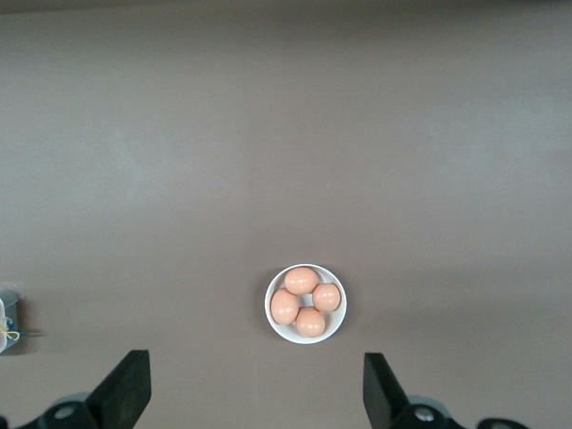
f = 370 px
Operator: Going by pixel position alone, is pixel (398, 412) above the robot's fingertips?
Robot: no
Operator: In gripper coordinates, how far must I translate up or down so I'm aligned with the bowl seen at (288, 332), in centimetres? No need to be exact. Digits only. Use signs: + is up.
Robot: -14
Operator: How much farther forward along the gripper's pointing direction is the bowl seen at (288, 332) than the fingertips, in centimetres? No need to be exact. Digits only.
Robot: 37
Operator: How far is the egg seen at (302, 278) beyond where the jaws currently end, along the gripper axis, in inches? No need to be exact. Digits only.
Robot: 14
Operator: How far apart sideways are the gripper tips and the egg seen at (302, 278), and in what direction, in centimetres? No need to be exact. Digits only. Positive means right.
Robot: 4
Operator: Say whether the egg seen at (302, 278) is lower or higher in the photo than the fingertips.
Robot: higher
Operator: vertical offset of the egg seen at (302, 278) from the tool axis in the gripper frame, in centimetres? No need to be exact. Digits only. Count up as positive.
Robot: -6
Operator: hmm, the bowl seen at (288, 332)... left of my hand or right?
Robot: right
